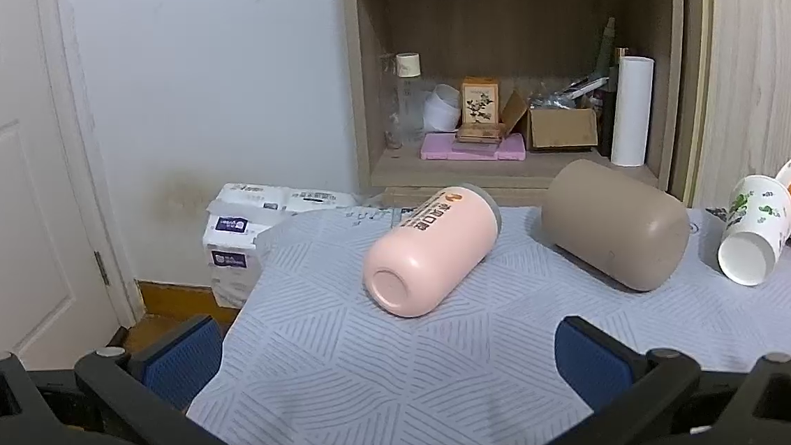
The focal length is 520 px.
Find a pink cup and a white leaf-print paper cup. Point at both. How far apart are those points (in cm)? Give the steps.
Pink cup: at (429, 251), depth ≈ 34.0 cm
White leaf-print paper cup: at (755, 229), depth ≈ 32.8 cm
Gap in the image plane ≈ 25.8 cm
Depth gap = 34.0 - 32.8 = 1.2 cm
Straight-line distance = √(gap in the image plane² + depth gap²) = √(25.8² + 1.2²) = 25.8 cm
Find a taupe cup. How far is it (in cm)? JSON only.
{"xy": [616, 223], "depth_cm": 34.7}
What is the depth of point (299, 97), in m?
1.153
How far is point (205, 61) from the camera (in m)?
1.151
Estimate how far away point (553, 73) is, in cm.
95.8
